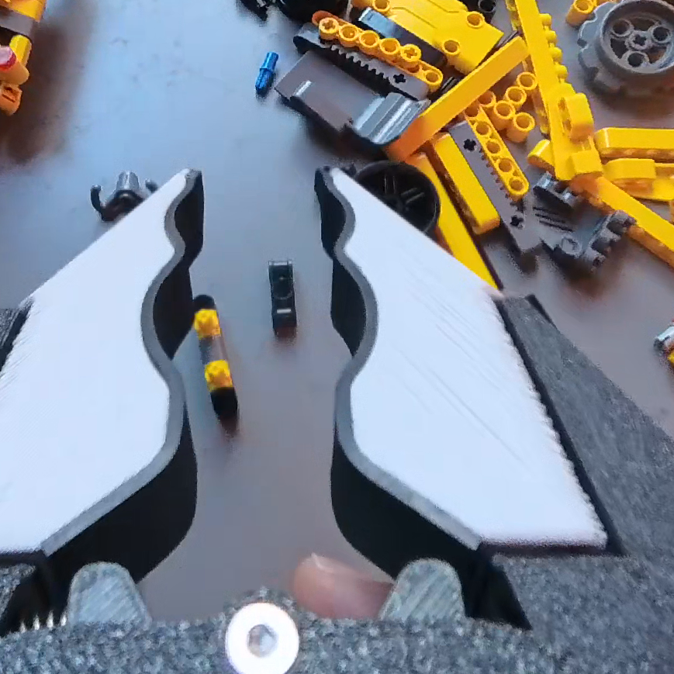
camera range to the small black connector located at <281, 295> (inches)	7.9
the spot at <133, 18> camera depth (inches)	8.9
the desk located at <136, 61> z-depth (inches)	8.7
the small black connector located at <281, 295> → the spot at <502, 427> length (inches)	5.1
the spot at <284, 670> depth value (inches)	2.2
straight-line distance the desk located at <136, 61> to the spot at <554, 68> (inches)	6.2
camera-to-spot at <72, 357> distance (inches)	3.3
